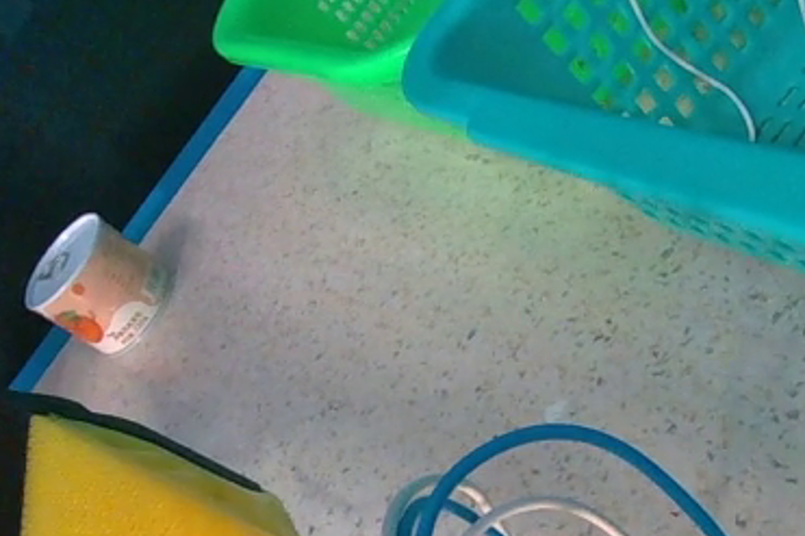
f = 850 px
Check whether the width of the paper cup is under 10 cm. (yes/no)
Yes
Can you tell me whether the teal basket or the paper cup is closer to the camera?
The teal basket
